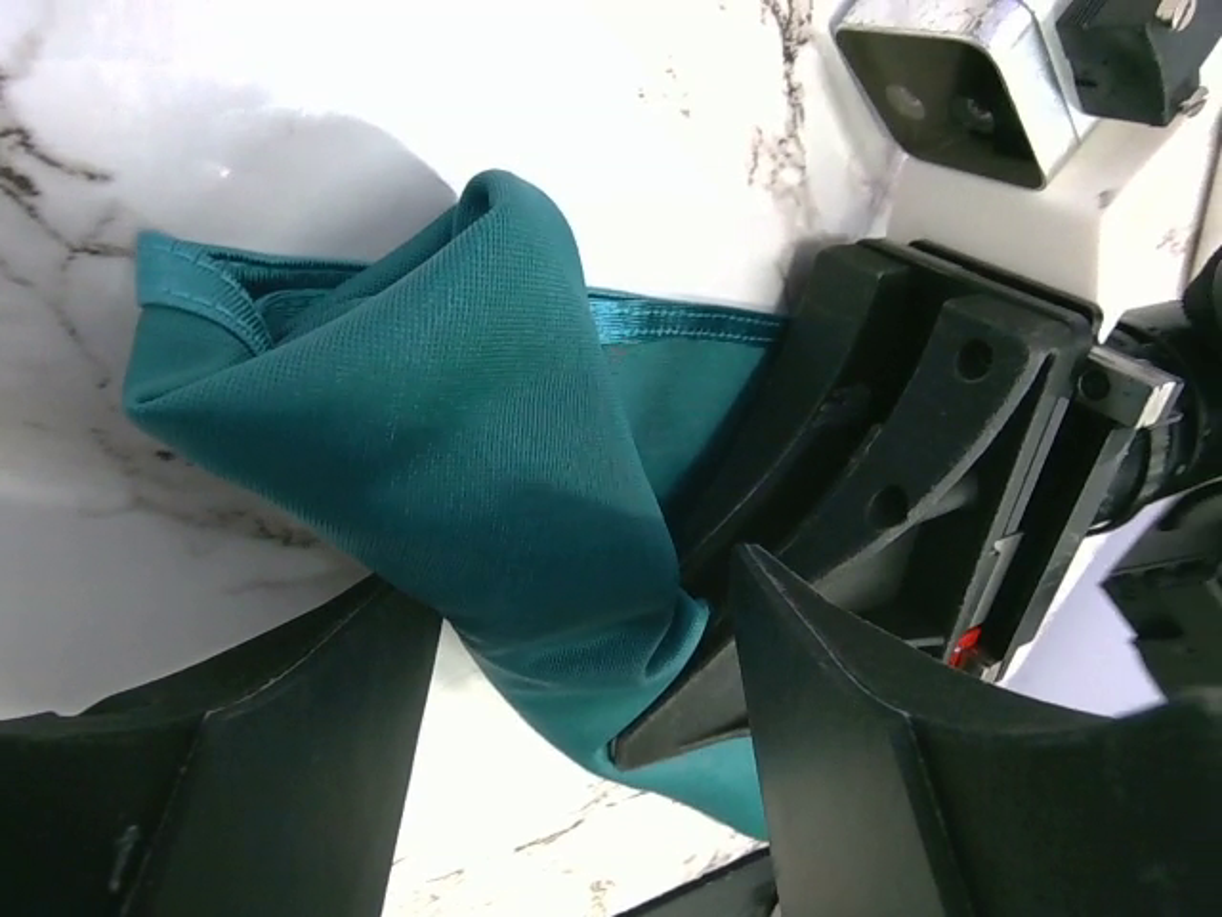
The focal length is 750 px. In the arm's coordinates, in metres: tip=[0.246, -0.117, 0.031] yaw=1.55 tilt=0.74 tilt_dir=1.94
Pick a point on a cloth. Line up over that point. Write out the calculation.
Cloth: at (485, 425)
Spot straight below the gripper: (522, 511)
Gap right in the picture ~ -0.023 m
Gap up in the picture ~ 0.046 m
Picture right, in the arm's axes = (cos(yaw), sin(yaw)) = (cos(1.55), sin(1.55)) = (0.021, 1.000)
Picture up, in the arm's axes = (-sin(yaw), cos(yaw)) = (-1.000, 0.021)
Move = gap right * picture right + gap up * picture up = -0.023 * (0.021, 1.000) + 0.046 * (-1.000, 0.021) = (-0.046, -0.022) m
Goal = tip + move = (0.246, -0.117) + (-0.046, -0.022) = (0.200, -0.139) m
Length of the move = sqrt((-0.046)**2 + (-0.022)**2) = 0.051 m
Lined up before the move (within 0.02 m)? 0.051 >= 0.02, so no
